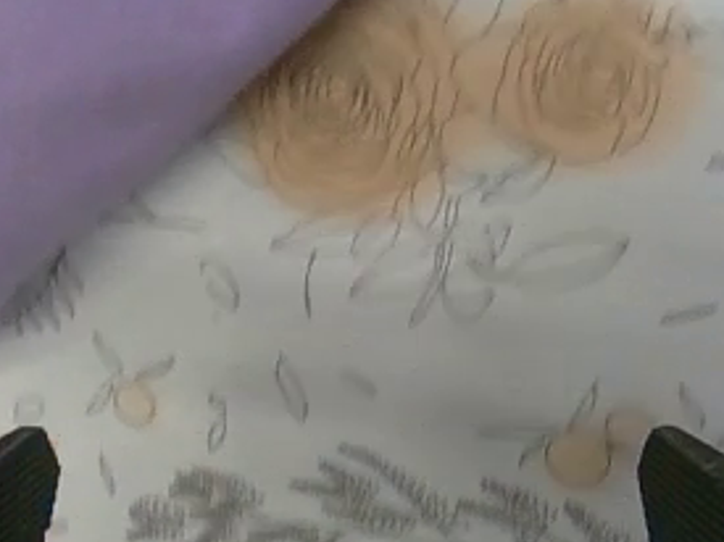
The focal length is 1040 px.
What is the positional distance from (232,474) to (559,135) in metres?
0.09

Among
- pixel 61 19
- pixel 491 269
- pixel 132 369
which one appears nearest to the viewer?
pixel 61 19

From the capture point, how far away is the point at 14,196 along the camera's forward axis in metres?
0.17

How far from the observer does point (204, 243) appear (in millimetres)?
199

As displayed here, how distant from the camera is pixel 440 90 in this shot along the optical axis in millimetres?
180

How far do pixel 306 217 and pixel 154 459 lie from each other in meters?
0.06

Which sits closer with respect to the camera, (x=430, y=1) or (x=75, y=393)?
(x=430, y=1)

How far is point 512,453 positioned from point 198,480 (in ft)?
0.21

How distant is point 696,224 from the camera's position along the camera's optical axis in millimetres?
173

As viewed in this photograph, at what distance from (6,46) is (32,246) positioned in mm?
38

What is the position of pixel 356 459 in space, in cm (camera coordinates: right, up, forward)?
(-0.1, -3.7, 20.0)

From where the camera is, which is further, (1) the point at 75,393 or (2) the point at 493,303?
(1) the point at 75,393

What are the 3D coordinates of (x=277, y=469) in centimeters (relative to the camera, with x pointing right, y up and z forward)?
(-1.7, -4.0, 20.5)

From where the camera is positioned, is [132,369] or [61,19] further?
[132,369]

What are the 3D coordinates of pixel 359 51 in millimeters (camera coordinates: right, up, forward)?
(-1, 38, 182)

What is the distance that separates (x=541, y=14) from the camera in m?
0.17

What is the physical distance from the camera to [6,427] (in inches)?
8.72

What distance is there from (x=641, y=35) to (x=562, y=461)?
2.98 inches

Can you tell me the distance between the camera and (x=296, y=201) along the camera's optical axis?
0.628 ft

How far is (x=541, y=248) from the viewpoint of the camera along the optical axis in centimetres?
18.1

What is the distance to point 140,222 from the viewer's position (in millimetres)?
201

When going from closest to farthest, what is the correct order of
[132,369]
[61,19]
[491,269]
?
1. [61,19]
2. [491,269]
3. [132,369]

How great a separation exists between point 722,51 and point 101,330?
12.7cm
